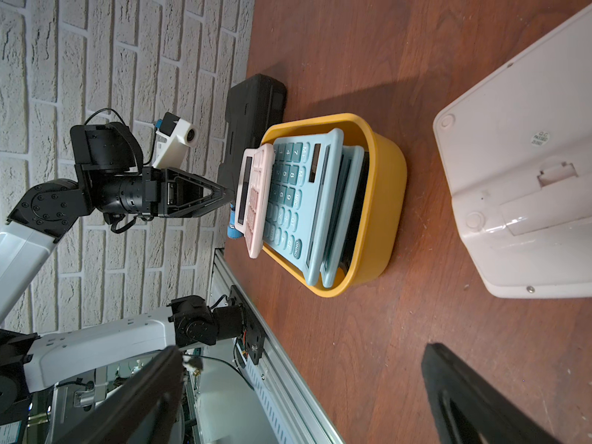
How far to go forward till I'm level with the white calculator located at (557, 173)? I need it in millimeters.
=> about 78 millimeters
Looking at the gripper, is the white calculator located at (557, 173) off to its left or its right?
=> right
